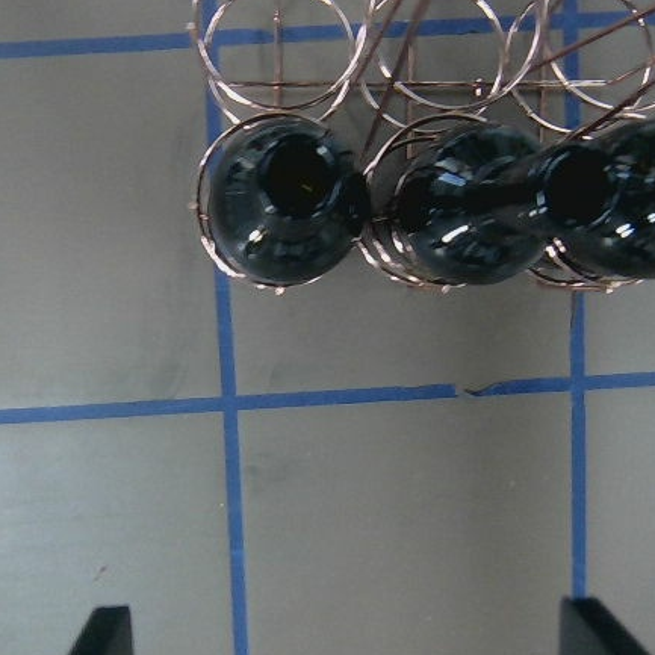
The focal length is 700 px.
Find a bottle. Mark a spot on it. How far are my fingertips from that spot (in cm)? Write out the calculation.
Where the fingertips would meet: pixel (342, 616), depth ≈ 16.0 cm
Bottle: pixel (288, 188), depth ≈ 28.4 cm
Ahead = object depth − fingertip depth = 28.4 − 16.0 = 12.4 cm
Right of the fingertips ≈ -1.4 cm
Down from the fingertips ≈ -12.7 cm
Total distance = √(ahead² + right² + down²) = √(12.4² + (-1.4)² + (-12.7)²) = 17.8 cm
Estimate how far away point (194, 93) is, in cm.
45.6
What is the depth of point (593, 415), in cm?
47.8
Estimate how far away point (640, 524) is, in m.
0.485
